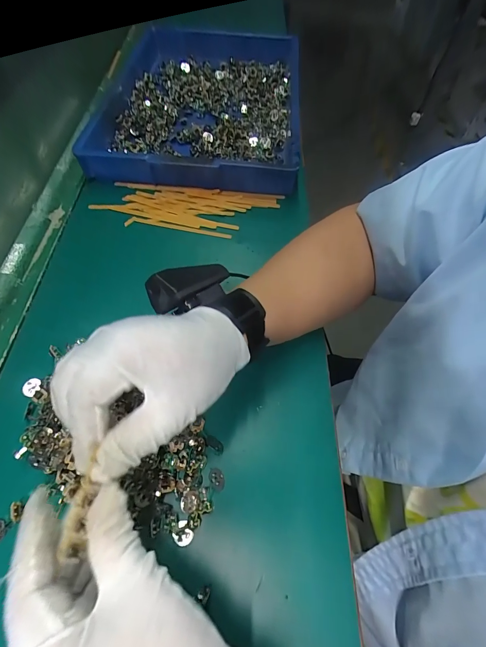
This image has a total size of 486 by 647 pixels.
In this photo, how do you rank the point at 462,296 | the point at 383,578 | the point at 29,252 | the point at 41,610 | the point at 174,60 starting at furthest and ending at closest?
the point at 174,60 > the point at 29,252 > the point at 383,578 > the point at 462,296 > the point at 41,610

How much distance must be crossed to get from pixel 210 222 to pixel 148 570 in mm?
347

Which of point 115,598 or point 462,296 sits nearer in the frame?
point 115,598

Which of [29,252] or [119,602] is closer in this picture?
[119,602]

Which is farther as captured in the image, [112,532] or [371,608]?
[371,608]

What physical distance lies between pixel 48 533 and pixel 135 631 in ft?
0.20

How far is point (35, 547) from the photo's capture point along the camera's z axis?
0.15 m

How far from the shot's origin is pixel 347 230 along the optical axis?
1.037 ft

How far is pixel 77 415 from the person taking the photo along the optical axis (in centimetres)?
16.9

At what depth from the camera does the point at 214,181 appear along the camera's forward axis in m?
0.42

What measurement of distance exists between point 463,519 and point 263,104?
586 mm

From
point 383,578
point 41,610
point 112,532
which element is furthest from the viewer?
point 383,578

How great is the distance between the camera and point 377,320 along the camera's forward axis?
541 millimetres

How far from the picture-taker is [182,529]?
0.24 meters

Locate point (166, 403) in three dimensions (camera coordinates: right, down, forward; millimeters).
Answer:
(-43, 45, 183)

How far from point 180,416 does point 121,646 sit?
0.315ft

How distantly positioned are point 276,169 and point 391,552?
396mm

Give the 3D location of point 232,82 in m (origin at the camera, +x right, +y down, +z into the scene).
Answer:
(-0.018, -0.422, 0.571)

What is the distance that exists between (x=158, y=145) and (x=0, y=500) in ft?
1.53

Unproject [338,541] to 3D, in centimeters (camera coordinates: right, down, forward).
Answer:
(10.0, 22.7, 34.0)

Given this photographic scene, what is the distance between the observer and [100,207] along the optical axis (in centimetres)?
41.8

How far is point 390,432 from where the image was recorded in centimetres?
26.4

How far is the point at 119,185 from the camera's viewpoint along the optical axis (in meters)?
0.45
